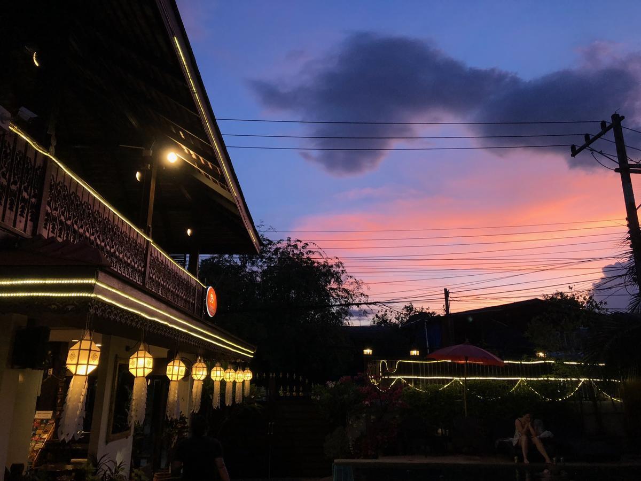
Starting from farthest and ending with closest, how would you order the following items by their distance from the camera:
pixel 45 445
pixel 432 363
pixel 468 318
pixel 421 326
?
pixel 421 326 → pixel 468 318 → pixel 432 363 → pixel 45 445

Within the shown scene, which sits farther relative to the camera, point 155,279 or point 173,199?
point 173,199

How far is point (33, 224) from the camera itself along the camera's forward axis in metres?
5.71

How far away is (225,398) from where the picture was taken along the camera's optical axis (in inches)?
584

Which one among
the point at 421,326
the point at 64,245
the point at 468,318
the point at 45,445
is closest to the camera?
the point at 64,245

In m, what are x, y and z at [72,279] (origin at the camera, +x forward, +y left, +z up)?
(4.84, 2.36, -0.37)

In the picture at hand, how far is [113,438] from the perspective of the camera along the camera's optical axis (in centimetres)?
966

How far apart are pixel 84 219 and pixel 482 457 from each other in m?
11.7

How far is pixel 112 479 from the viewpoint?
816 centimetres

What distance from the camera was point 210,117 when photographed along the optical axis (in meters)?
8.75

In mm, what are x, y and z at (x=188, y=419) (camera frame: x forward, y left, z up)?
(14742, 3820, -5184)

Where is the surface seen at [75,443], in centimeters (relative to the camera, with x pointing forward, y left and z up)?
(1083, 522, -432)

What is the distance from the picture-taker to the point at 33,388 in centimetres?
764

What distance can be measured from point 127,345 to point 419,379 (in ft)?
30.0

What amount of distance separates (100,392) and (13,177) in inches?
215

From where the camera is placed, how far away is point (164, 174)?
12.8m

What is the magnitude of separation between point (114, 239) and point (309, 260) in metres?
20.7

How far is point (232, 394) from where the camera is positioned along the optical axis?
15234 mm

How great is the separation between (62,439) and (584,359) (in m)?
9.99

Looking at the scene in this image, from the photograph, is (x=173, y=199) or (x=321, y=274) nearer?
(x=173, y=199)

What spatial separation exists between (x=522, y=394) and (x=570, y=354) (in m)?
5.68

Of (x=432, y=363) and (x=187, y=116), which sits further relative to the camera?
(x=432, y=363)

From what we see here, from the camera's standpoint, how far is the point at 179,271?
11.6m
